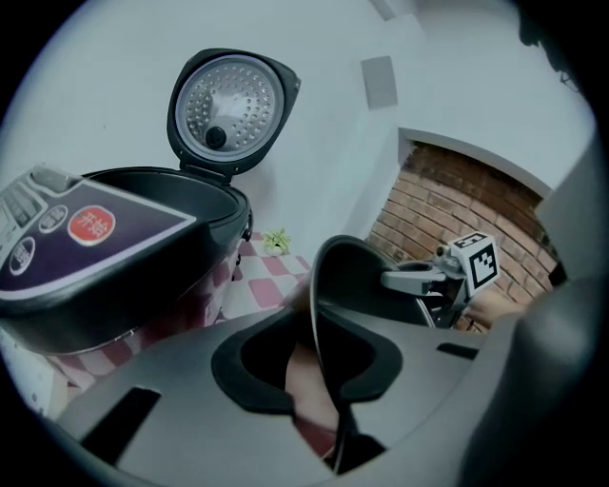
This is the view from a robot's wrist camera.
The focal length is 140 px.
Find the distance between the spot at (422, 243) and the camera. Report lengths in centimeters.
Around 50.4 cm.
The spot at (383, 147) from the spot at (373, 216), distance? Report lengths in centimeters.
They're about 31.6 cm apart.
Work out which of the spot at (246, 137) and the spot at (411, 126) is closer to the camera.
The spot at (246, 137) is closer to the camera.
Could you work out the distance between the spot at (246, 137) and the spot at (424, 187)? Report lengths in centimeters.
~70.5 cm
Compare the depth of the spot at (383, 147) and the spot at (397, 205). Which is farther?
The spot at (397, 205) is farther.
Is the spot at (424, 187) less than 36 cm away from where the picture was taken? Reply YES or NO.
NO
